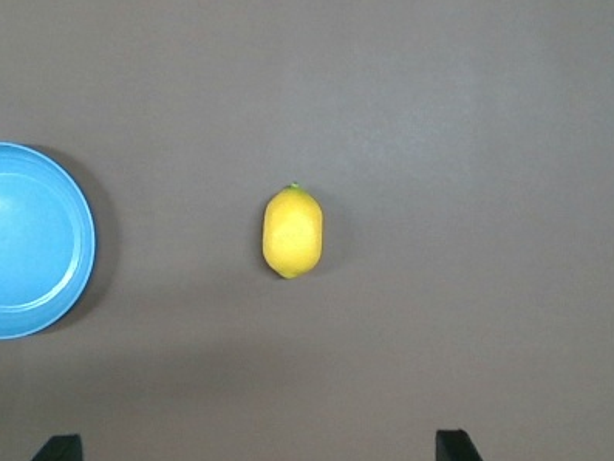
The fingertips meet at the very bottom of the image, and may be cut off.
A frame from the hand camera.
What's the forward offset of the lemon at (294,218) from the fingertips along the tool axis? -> Roughly 16 in.
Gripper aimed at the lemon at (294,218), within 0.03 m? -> Yep.
